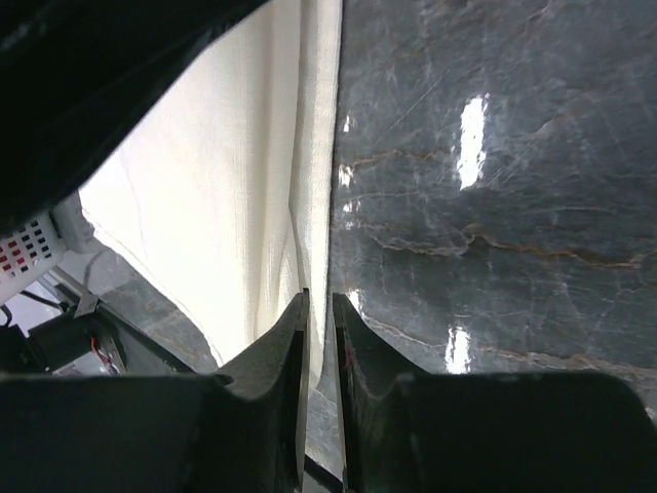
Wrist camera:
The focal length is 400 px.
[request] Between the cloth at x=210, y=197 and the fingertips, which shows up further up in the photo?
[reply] In the photo, the cloth at x=210, y=197 appears further up.
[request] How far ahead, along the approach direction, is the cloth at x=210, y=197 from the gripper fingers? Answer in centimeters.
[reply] 6.0 centimeters more.
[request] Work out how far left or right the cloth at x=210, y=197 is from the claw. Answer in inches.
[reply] 2.1 inches left, approximately.
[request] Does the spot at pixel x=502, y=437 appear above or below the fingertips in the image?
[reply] In the image, the spot at pixel x=502, y=437 is below the fingertips.
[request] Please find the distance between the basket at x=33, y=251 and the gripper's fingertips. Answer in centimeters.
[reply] Approximately 43.5 centimeters.
